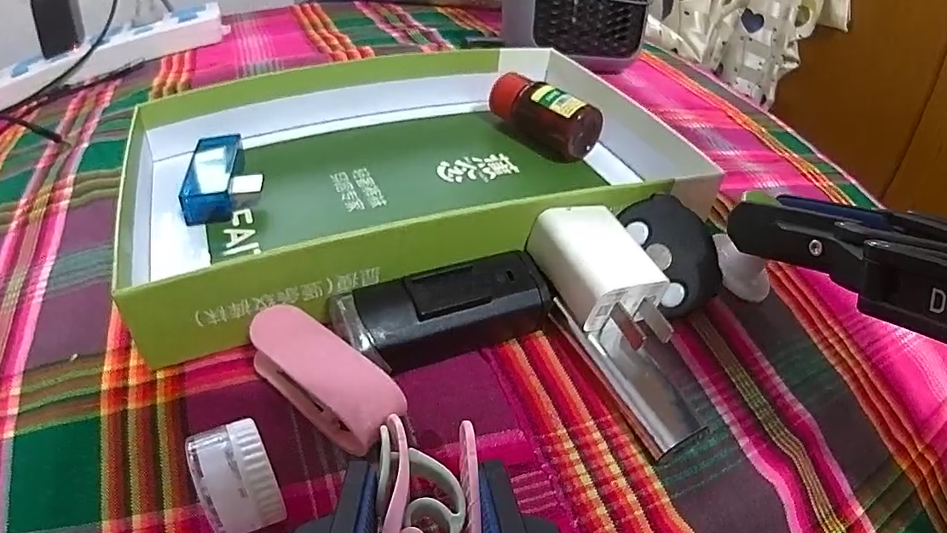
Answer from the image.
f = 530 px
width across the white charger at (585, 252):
5cm
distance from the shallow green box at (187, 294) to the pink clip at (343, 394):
5cm
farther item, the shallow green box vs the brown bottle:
the brown bottle
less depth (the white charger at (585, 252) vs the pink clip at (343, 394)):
the pink clip
